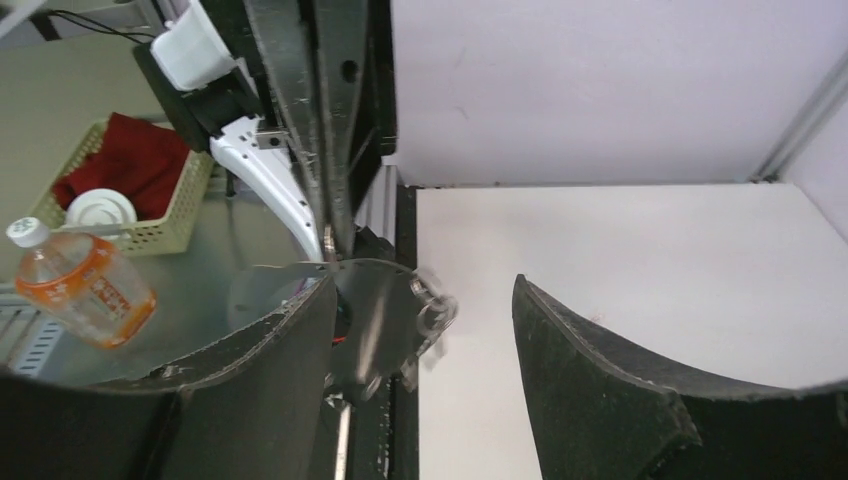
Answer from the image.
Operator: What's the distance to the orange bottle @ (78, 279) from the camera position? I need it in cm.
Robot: 48.8 centimetres
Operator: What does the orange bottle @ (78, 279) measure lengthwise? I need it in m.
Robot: 0.190 metres
